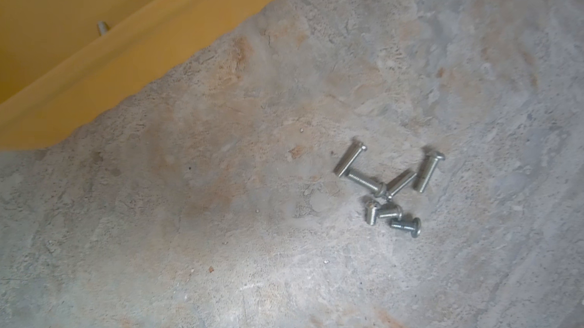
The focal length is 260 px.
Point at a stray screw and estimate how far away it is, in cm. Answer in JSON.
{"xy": [354, 175], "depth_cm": 15.1}
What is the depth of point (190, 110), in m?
0.15
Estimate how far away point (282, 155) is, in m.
0.15
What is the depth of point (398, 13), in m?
0.14
